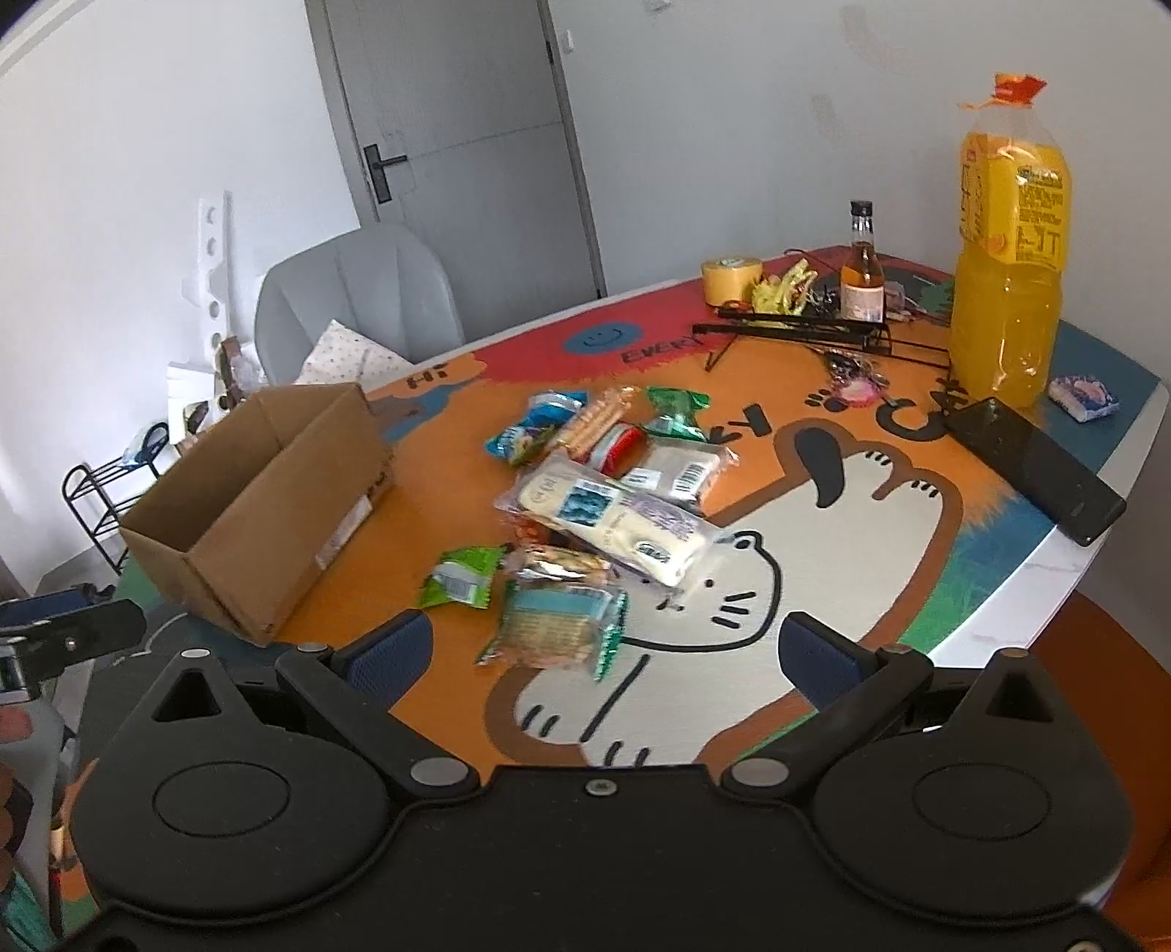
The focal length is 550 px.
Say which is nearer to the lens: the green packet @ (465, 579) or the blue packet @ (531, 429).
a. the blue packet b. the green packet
b
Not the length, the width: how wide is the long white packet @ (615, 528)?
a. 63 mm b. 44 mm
b
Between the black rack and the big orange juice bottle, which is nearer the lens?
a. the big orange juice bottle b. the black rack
a
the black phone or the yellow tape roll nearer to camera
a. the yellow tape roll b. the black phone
b
